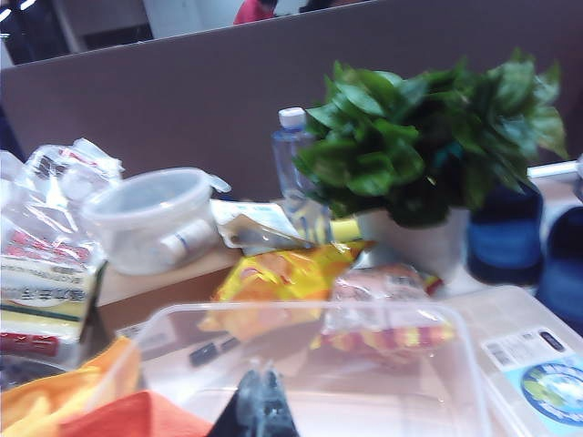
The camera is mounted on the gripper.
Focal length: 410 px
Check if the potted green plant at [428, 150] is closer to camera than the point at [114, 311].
yes

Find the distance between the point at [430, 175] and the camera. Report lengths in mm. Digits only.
397

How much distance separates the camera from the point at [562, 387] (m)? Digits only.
0.335

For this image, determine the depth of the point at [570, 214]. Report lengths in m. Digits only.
0.505

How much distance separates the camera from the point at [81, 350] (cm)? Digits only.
46.5

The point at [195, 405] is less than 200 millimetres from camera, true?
no

